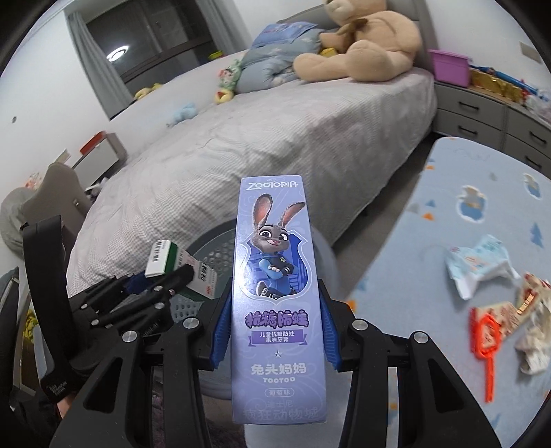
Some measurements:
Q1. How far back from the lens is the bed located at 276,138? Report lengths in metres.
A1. approximately 0.448 m

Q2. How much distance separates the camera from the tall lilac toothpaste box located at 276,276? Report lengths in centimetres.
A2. approximately 10.5 cm

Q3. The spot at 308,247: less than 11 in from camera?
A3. yes

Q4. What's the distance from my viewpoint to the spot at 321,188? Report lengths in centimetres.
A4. approximately 54.0 cm

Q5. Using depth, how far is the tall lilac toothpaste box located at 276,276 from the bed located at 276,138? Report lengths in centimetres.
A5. approximately 41.4 cm

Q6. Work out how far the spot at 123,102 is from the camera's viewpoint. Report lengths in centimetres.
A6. approximately 117.4 cm

